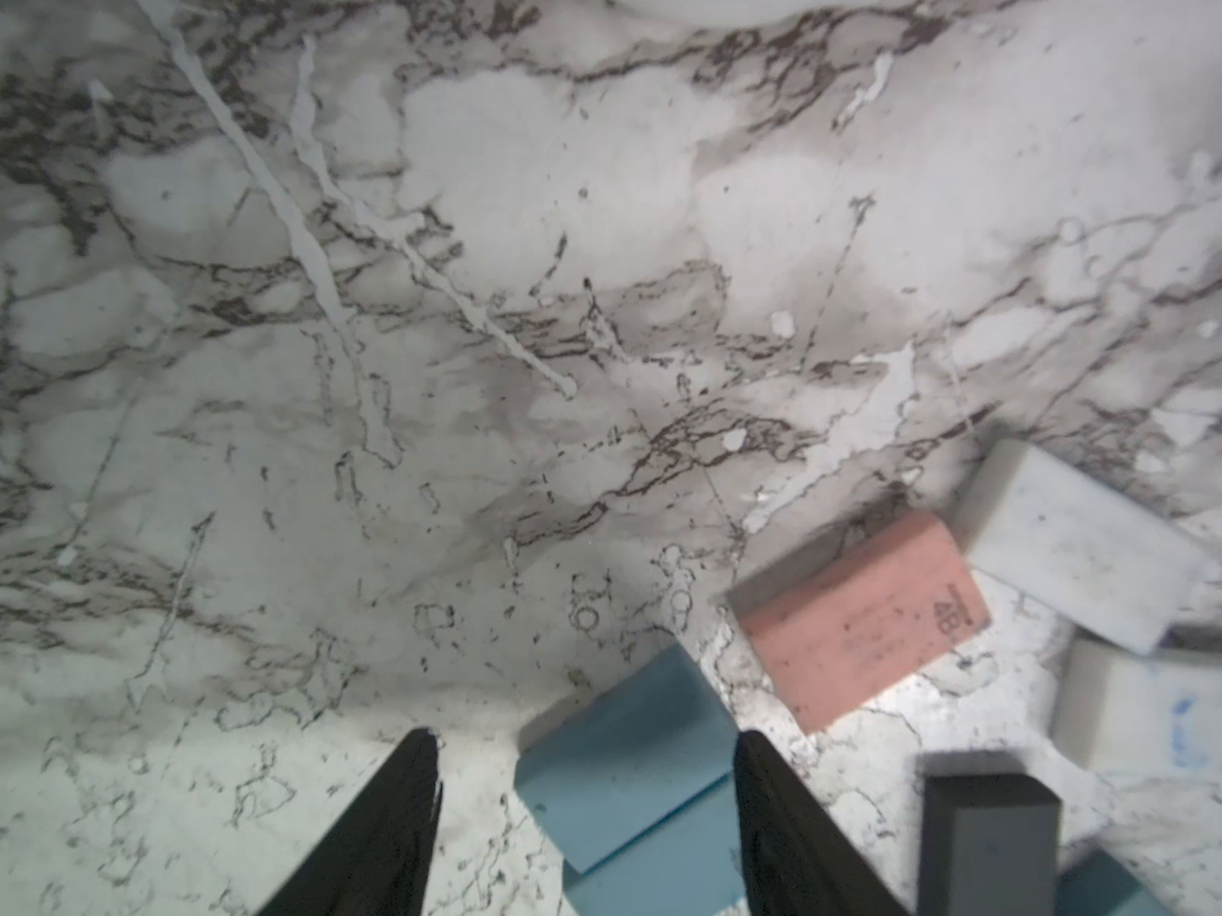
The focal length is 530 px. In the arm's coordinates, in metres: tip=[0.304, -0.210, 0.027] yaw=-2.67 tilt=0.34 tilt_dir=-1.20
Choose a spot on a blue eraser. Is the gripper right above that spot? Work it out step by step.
Blue eraser: pixel (622, 760)
Where the gripper would land: (574, 703)
Error right in the picture ~ 0.009 m
Error up in the picture ~ -0.008 m
Picture right, in the arm's axes = (cos(yaw), sin(yaw)) = (cos(-2.67), sin(-2.67)) = (-0.891, -0.454)
Picture up, in the arm's axes = (-sin(yaw), cos(yaw)) = (0.454, -0.891)
Move = error right * picture right + error up * picture up = 0.009 * (-0.891, -0.454) + (-0.008) * (0.454, -0.891) = (-0.012, 0.003) m
Target = tip + move = (0.304, -0.210) + (-0.012, 0.003) = (0.292, -0.207) m
Distance to move = sqrt((-0.012)**2 + 0.003**2) = 0.012 m
Lined up (within 0.02 m)? 0.012 < 0.02, so yes
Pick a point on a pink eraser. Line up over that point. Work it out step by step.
Pink eraser: pixel (860, 615)
Where the gripper would land: (574, 703)
Error right in the picture ~ 0.055 m
Error up in the picture ~ 0.020 m
Picture right, in the arm's axes = (cos(yaw), sin(yaw)) = (cos(-2.67), sin(-2.67)) = (-0.891, -0.454)
Picture up, in the arm's axes = (-sin(yaw), cos(yaw)) = (0.454, -0.891)
Move = error right * picture right + error up * picture up = 0.055 * (-0.891, -0.454) + 0.020 * (0.454, -0.891) = (-0.040, -0.043) m
Target = tip + move = (0.304, -0.210) + (-0.040, -0.043) = (0.264, -0.253) m
Distance to move = sqrt((-0.040)**2 + (-0.043)**2) = 0.059 m
Already lined up (within 0.02 m)? 0.059 >= 0.02, so no
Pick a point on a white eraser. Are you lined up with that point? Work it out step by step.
White eraser: pixel (1080, 540)
Where the gripper would land: (574, 703)
Error right in the picture ~ 0.096 m
Error up in the picture ~ 0.035 m
Picture right, in the arm's axes = (cos(yaw), sin(yaw)) = (cos(-2.67), sin(-2.67)) = (-0.891, -0.454)
Picture up, in the arm's axes = (-sin(yaw), cos(yaw)) = (0.454, -0.891)
Move = error right * picture right + error up * picture up = 0.096 * (-0.891, -0.454) + 0.035 * (0.454, -0.891) = (-0.070, -0.075) m
Target = tip + move = (0.304, -0.210) + (-0.070, -0.075) = (0.234, -0.285) m
Distance to move = sqrt((-0.070)**2 + (-0.075)**2) = 0.103 m
Lined up (within 0.02 m)? 0.103 >= 0.02, so no
